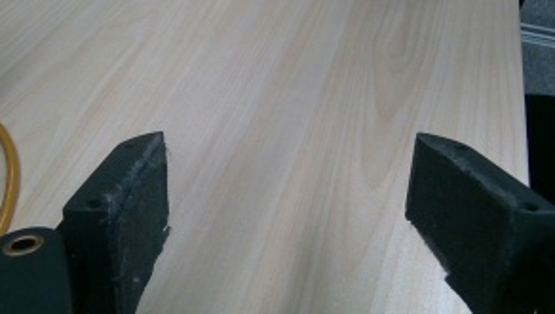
<question>Give me the range from the camera to the point at (306,254). I need it in m.</question>
<answer>0.177 metres</answer>
<question>Measure the straight-line distance from the point at (436,303) to the point at (44,96). I need it in m.</question>
<answer>0.224 metres</answer>
<question>Estimate the distance that separates the point at (367,187) and the point at (149,240). I need it in m.</question>
<answer>0.127 metres</answer>
<question>Now find how far the point at (282,301) is from the point at (282,233). I need it in m.</question>
<answer>0.029 metres</answer>
<question>Give me the range from the camera to the point at (44,96). I need it in m.</question>
<answer>0.227 metres</answer>
<question>How far away does the point at (436,303) sit from the point where this was shot? I need it in m.</question>
<answer>0.166 metres</answer>
<question>closer to camera: the point at (149,240) or the point at (282,233)?</question>
<answer>The point at (149,240)</answer>
